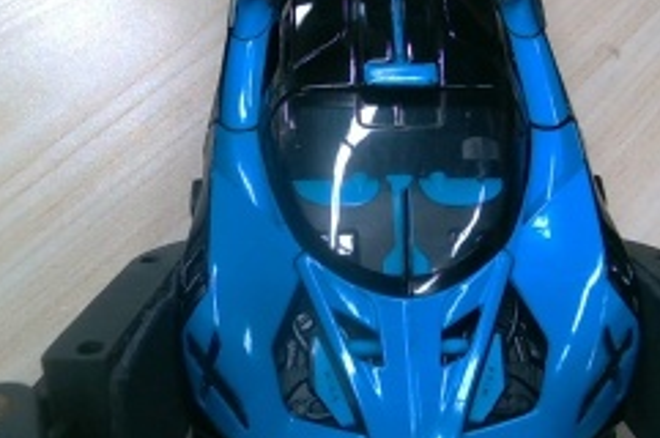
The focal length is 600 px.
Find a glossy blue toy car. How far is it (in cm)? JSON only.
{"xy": [409, 302], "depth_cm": 7.6}
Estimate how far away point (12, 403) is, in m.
0.061
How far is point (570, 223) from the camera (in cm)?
8.2
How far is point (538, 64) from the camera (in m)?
0.096
